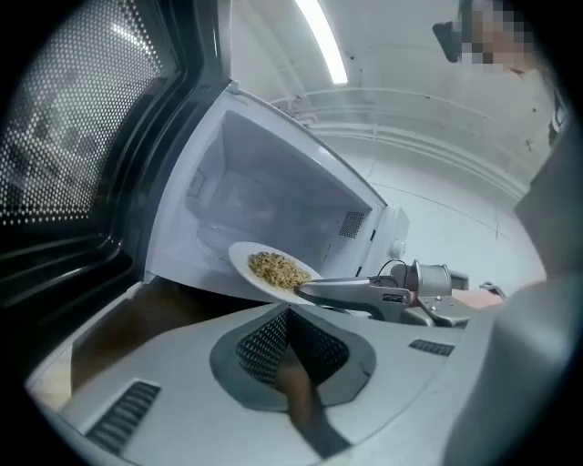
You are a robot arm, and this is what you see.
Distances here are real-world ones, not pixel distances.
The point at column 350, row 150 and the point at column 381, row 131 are 71.8 centimeters apart.
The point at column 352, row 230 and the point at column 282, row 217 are 23.9 centimeters apart.
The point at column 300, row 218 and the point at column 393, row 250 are 28.3 centimeters apart.
